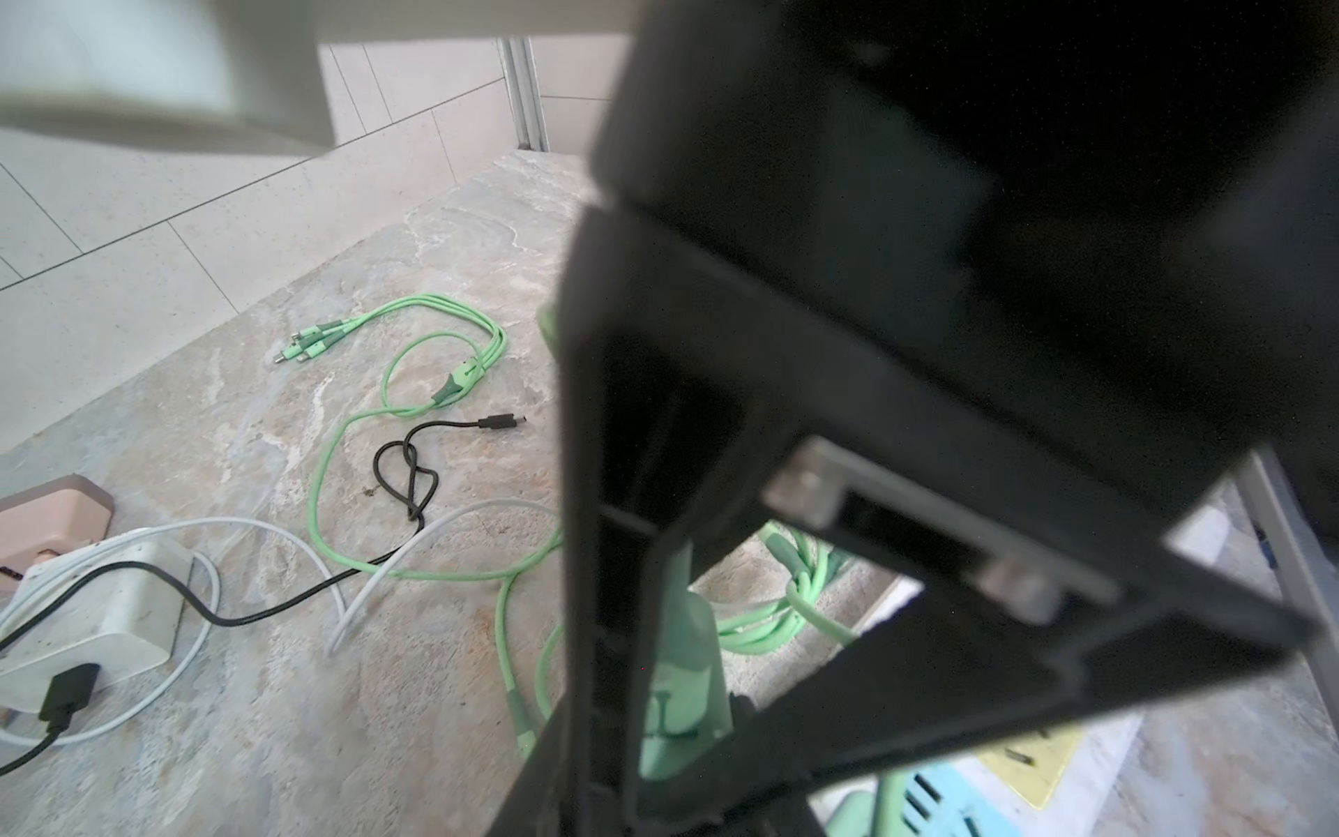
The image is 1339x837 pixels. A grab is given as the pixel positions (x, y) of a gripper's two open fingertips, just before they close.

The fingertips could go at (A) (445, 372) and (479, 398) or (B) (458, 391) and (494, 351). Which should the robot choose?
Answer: A

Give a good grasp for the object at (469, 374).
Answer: [[432, 373], [501, 389]]

